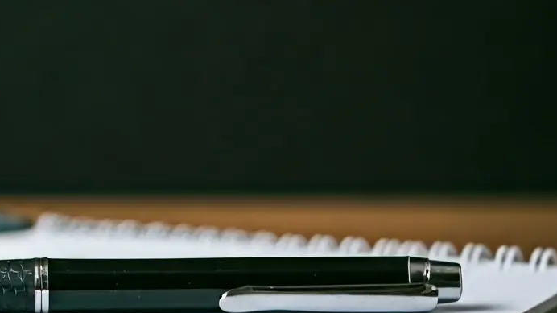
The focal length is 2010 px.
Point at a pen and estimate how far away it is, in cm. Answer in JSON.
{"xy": [141, 286], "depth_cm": 41.5}
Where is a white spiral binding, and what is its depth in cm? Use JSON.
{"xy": [301, 241], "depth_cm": 50.3}
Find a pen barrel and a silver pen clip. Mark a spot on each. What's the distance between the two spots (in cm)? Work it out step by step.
Pen barrel: pixel (205, 281), depth ≈ 41.5 cm
Silver pen clip: pixel (334, 299), depth ≈ 41.2 cm
Offset in the image plane ≈ 2.6 cm
Depth offset = 41.5 - 41.2 = 0.3 cm
Straight-line distance = sqrt(offset in the image plane^2 + depth offset^2) = sqrt(2.6^2 + 0.3^2) = 2.6 cm
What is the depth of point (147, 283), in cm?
41.5
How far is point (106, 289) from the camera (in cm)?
41.6
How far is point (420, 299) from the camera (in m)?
0.410
